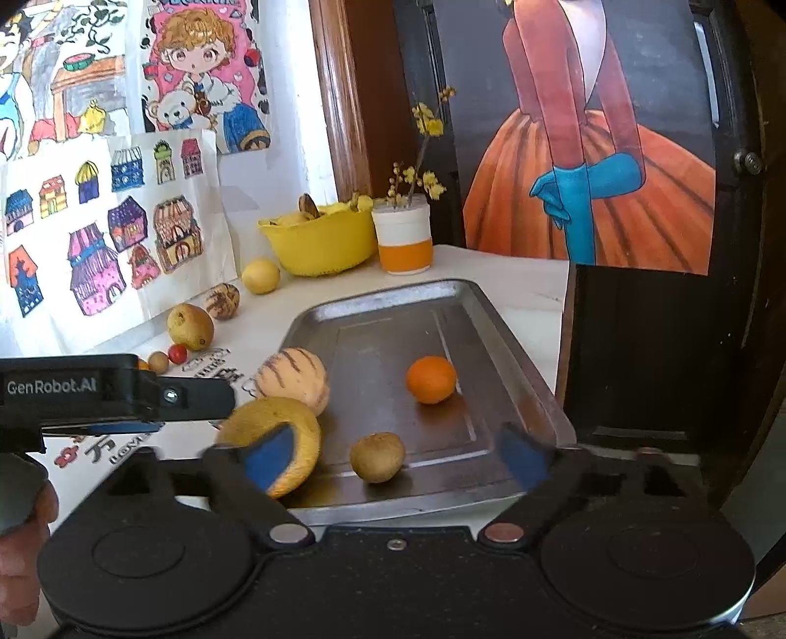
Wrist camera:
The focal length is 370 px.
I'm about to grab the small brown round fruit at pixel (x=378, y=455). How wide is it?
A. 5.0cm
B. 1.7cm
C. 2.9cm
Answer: C
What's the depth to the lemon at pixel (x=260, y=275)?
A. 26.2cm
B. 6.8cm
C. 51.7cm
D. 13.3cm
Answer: C
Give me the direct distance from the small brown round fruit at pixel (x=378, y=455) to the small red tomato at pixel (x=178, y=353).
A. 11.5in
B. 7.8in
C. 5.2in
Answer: A
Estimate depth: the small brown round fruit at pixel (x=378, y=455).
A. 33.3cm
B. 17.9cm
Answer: B
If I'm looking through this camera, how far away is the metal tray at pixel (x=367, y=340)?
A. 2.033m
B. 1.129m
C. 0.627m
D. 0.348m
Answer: D
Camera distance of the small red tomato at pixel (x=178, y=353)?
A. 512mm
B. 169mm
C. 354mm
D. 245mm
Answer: C
